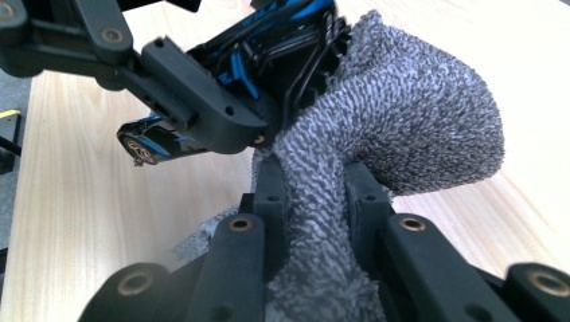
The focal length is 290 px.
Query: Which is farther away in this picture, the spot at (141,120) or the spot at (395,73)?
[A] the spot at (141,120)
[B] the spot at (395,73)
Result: A
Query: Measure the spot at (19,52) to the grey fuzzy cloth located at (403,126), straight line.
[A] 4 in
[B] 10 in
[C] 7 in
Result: A
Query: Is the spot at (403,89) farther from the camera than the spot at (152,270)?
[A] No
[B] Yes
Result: B
